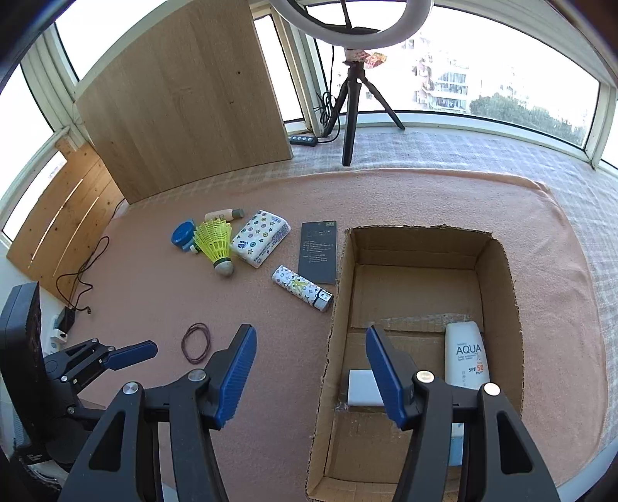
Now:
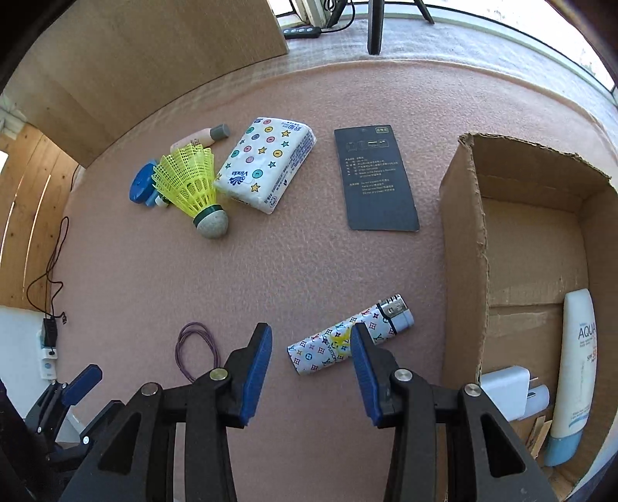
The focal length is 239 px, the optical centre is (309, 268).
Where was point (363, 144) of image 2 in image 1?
[316, 233]
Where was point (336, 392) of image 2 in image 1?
[273, 371]
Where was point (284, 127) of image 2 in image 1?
[272, 219]
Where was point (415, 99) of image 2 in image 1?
[359, 202]
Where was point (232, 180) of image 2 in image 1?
[239, 245]
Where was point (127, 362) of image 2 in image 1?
hidden
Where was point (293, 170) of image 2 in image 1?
[273, 245]
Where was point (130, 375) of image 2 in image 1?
hidden
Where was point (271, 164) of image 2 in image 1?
[261, 240]
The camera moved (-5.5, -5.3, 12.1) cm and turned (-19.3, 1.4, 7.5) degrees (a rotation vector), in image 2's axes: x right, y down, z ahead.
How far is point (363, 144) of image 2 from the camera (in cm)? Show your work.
Same point in image 1: (316, 233)
Lens distortion: too large to triangulate
Depth by eye ≈ 17.0 cm
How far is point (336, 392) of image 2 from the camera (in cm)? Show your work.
Same point in image 1: (273, 371)
Lens distortion: too large to triangulate
Depth by eye ≈ 14.5 cm
